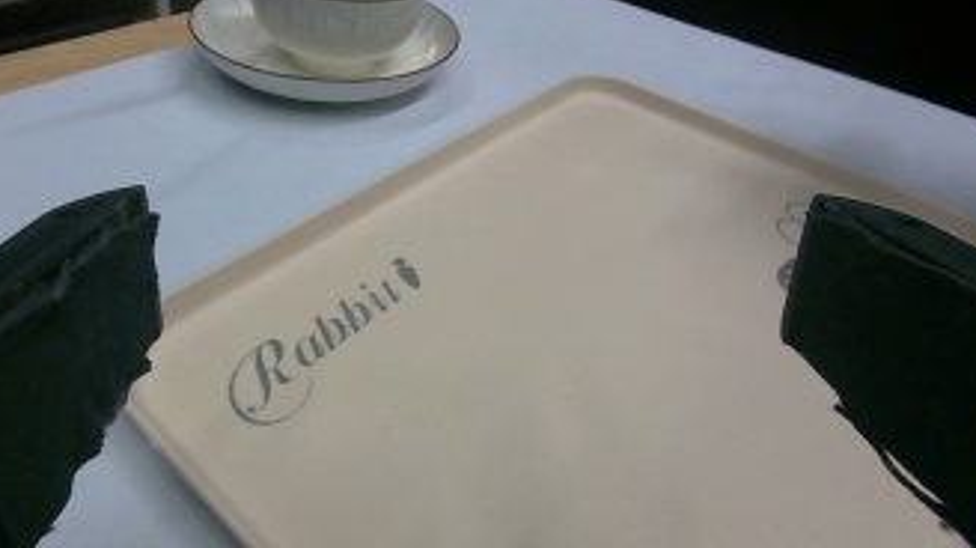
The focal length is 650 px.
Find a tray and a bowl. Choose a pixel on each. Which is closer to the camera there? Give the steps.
Tray: at (486, 367), depth ≈ 24.9 cm
Bowl: at (343, 4), depth ≈ 36.7 cm
Comparison: 24.9 < 36.7
Closer to the camera: tray
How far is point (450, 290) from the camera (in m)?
0.28
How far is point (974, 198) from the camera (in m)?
0.40
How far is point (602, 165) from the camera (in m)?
0.38
